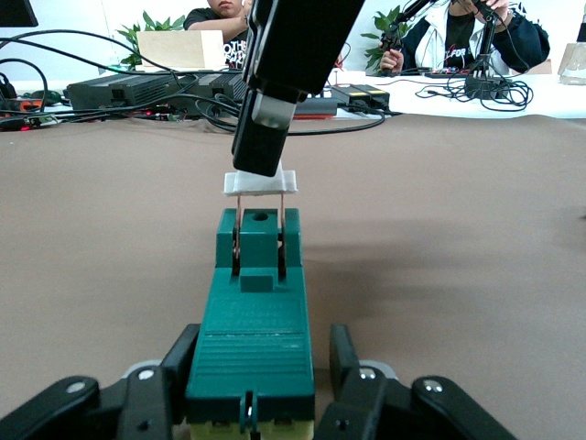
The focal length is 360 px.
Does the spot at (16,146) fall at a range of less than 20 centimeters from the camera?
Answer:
nope
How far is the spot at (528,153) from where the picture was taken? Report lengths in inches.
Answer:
That's 16.6 inches.
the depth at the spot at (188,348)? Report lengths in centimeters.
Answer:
Estimated at 13.5 centimeters.
